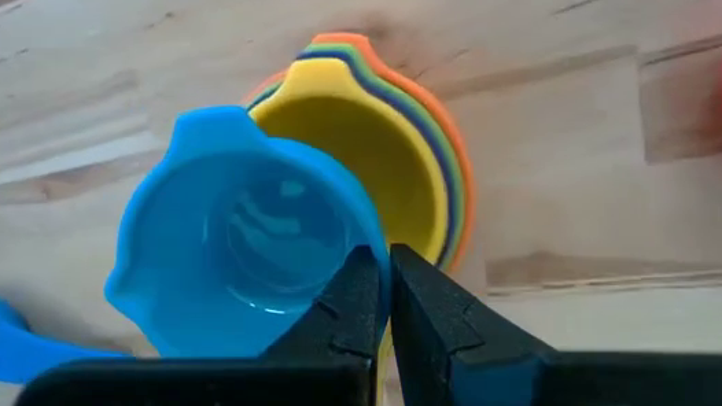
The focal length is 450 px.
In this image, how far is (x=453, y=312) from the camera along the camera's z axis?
0.236ft

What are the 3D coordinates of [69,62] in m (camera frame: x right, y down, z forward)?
(-0.148, -0.071, 0.215)

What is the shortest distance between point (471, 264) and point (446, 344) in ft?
0.452

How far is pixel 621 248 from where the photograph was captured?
0.585ft

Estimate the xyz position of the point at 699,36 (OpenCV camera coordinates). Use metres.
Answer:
(0.114, -0.056, 0.152)

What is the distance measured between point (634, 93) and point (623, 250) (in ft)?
0.197

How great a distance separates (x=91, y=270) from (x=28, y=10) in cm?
14.3

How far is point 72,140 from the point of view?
22.8cm

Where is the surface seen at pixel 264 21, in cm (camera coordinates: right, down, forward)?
(-4.1, -7.8, 18.5)

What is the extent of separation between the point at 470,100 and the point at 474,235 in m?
0.056

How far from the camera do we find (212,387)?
1.38 inches

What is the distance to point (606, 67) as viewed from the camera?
6.34 inches

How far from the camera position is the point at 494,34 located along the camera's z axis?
0.166 meters

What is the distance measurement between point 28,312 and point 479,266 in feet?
0.919

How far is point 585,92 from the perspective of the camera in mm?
165

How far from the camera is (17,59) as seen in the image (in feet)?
0.728

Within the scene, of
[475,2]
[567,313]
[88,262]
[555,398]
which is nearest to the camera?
[555,398]

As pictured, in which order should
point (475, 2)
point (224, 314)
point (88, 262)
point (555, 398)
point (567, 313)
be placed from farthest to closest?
1. point (88, 262)
2. point (567, 313)
3. point (475, 2)
4. point (224, 314)
5. point (555, 398)

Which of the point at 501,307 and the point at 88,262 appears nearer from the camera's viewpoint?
the point at 501,307

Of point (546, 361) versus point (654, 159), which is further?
point (654, 159)

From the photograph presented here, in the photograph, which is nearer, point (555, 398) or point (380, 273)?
point (555, 398)

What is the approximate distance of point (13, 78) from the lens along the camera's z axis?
226 millimetres

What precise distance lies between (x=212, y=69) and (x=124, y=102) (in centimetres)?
5.4
